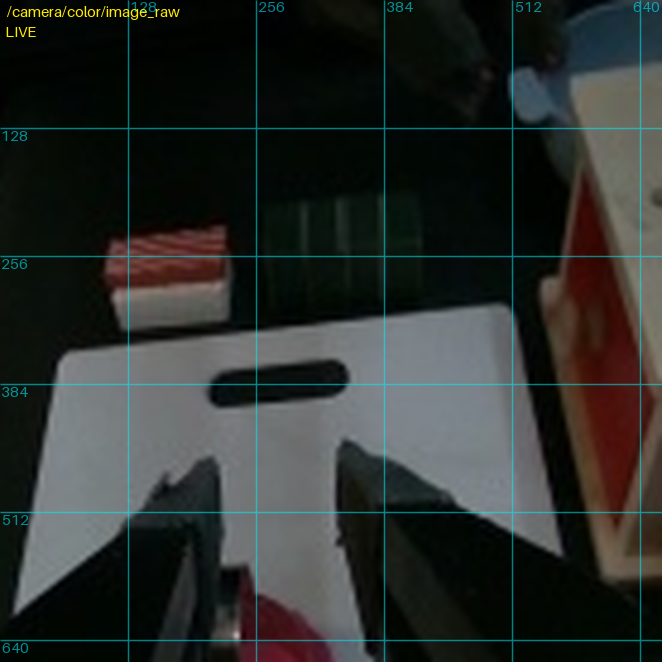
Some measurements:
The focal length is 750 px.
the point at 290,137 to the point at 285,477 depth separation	0.161 metres
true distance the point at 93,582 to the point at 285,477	0.305 metres
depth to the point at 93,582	0.092 metres
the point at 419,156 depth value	0.532 metres
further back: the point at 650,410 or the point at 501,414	The point at 501,414
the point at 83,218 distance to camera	0.527 metres
